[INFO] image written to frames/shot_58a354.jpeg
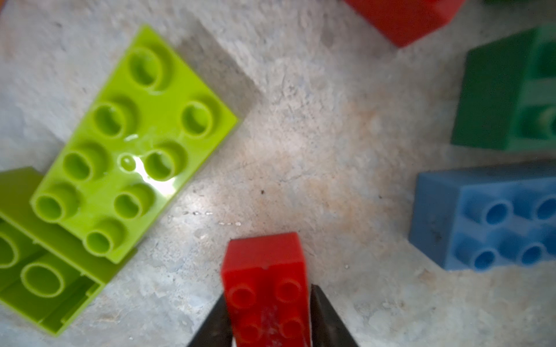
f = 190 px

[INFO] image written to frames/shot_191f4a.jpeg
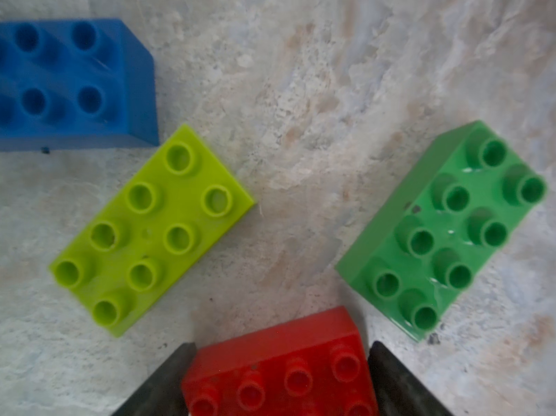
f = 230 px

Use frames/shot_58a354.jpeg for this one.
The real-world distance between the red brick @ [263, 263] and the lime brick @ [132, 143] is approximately 2 inches.
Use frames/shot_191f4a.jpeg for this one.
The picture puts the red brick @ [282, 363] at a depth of 3 inches.
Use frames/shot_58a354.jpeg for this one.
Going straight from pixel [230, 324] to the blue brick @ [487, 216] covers 4 inches.
